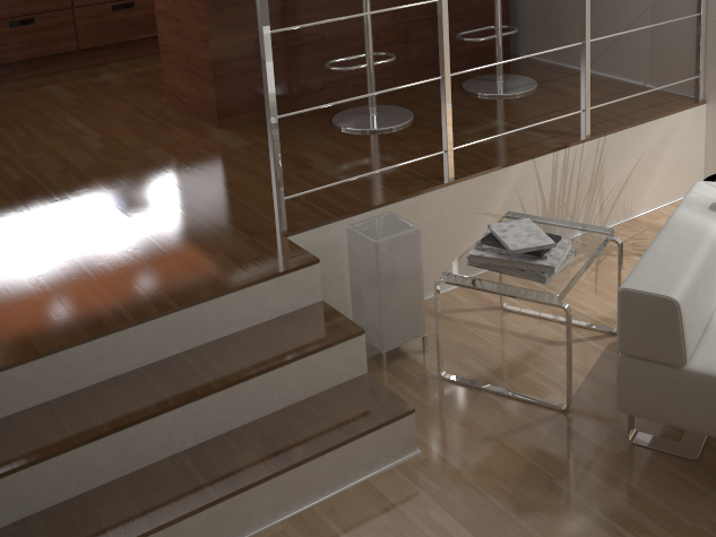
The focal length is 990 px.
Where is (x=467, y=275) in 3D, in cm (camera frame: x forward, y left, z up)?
(326, -35, -2)

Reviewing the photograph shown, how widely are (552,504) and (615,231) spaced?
185 cm

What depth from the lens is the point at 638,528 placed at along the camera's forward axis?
2788mm

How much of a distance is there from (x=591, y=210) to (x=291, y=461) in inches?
81.8

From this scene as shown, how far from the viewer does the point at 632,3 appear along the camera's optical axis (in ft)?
15.6

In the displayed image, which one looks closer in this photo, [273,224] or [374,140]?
[273,224]

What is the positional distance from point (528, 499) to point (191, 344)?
109cm

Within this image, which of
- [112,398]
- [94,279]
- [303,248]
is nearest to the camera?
[112,398]

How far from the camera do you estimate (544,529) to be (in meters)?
2.81

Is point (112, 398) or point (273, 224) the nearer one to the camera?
point (112, 398)

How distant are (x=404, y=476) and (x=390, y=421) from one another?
159 mm

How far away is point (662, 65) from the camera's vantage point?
474 cm

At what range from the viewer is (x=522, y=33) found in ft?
18.1

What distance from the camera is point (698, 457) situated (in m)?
3.03

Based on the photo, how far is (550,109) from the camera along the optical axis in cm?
463

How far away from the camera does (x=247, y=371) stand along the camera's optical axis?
3020mm

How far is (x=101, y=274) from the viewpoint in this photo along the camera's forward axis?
3317mm

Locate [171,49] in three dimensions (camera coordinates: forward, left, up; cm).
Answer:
(489, 94, 109)

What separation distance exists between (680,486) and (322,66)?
108 inches

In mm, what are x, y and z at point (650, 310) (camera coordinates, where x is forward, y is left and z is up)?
(2719, -784, -107)

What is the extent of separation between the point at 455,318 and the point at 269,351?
3.17 ft

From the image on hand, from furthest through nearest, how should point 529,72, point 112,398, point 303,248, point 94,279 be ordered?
point 529,72, point 303,248, point 94,279, point 112,398

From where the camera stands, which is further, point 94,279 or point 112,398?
point 94,279
